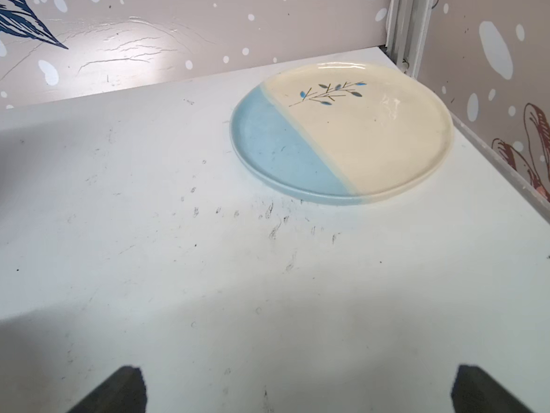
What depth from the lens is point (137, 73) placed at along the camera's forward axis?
0.439 m

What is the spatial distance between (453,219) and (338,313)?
11.7 cm

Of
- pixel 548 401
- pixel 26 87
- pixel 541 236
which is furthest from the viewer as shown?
pixel 26 87

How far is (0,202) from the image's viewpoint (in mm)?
280

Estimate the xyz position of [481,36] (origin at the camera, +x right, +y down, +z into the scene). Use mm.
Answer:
(229, -175, 330)

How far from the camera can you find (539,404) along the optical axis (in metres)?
0.153

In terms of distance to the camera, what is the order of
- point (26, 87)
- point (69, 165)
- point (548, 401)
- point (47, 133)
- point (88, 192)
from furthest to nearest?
point (26, 87)
point (47, 133)
point (69, 165)
point (88, 192)
point (548, 401)

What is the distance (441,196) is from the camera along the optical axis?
0.247 meters

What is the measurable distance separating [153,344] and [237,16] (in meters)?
0.396

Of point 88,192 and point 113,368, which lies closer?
point 113,368

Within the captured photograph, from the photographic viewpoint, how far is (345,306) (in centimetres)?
19.6

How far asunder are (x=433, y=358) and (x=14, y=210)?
324 millimetres

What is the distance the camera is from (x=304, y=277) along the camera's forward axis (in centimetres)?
21.1

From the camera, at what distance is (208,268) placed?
0.222 metres

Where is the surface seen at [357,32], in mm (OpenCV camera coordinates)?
(131, -252, 479)

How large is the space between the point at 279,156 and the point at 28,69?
35.1 cm

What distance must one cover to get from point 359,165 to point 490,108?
0.648 feet

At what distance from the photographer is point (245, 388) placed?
0.562 feet

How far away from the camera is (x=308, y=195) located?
25.3 cm

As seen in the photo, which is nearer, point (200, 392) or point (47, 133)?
point (200, 392)

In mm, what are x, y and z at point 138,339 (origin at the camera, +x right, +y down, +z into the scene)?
(-80, 73, 194)

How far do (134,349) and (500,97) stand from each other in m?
0.394

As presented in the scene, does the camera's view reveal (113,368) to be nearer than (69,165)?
Yes
